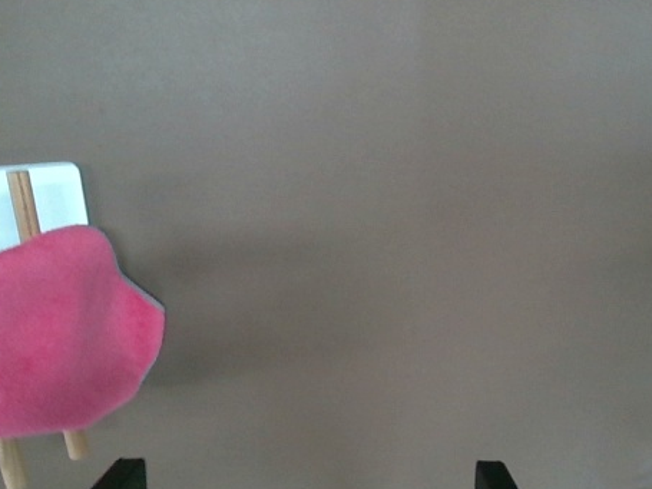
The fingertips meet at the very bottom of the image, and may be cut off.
The distance separating the pink cloth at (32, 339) from the fingertips is 33 cm.
